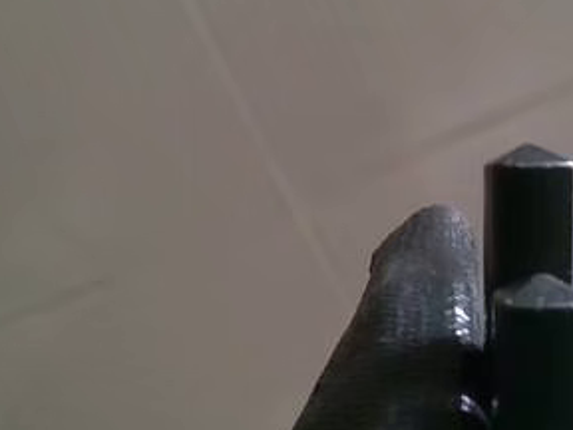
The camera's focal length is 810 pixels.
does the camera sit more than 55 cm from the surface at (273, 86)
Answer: Nope.
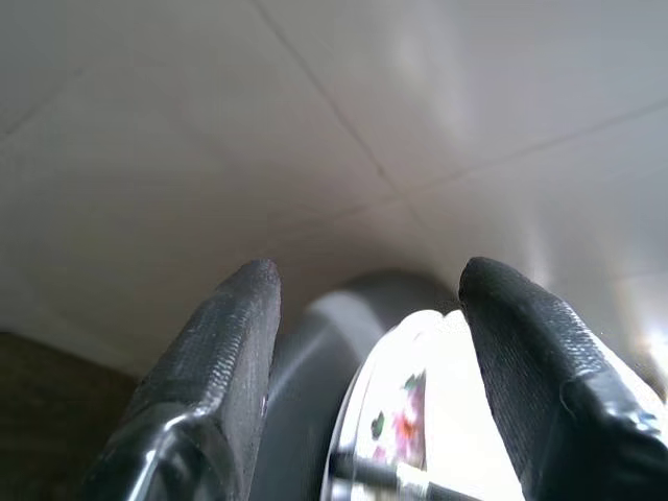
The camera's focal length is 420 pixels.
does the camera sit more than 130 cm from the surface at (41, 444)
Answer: Nope.
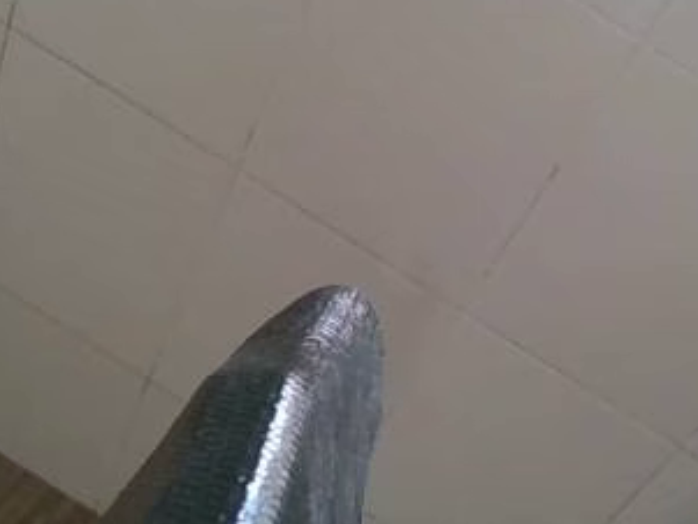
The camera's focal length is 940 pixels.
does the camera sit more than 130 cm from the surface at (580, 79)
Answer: Nope.
